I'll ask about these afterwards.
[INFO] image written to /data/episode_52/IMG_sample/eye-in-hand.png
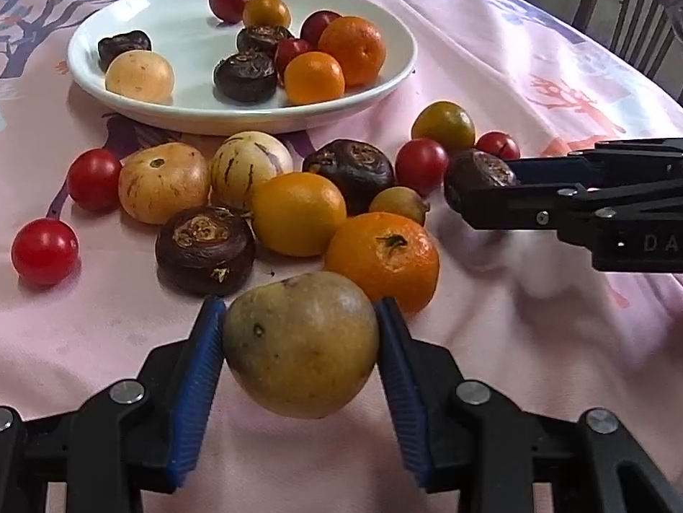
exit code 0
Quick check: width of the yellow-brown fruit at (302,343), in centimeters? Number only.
3.9
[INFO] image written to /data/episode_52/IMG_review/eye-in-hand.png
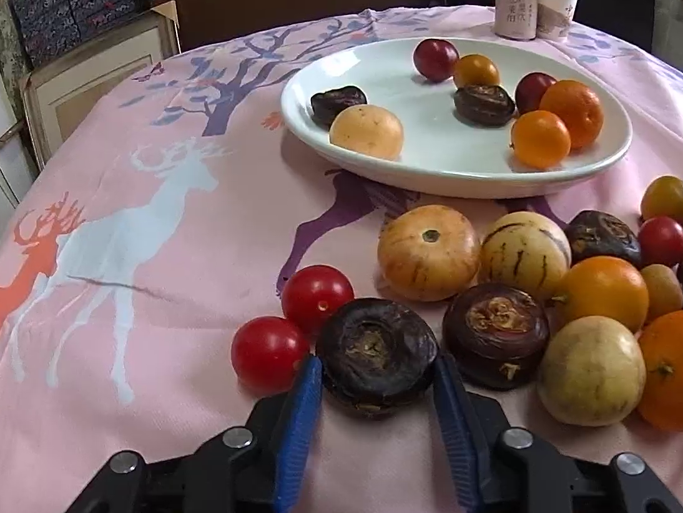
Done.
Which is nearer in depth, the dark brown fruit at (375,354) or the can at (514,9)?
dark brown fruit
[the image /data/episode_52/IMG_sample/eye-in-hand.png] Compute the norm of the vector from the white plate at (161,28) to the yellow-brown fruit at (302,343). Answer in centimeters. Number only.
33.3
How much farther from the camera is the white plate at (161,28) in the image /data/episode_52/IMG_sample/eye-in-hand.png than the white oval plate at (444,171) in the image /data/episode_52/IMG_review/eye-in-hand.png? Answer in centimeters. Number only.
18.1
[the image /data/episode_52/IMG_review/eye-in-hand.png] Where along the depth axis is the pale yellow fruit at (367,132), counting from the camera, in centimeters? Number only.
19.8
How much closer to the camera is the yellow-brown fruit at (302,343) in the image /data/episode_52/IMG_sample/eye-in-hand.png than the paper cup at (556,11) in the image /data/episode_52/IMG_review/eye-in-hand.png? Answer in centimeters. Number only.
33.1
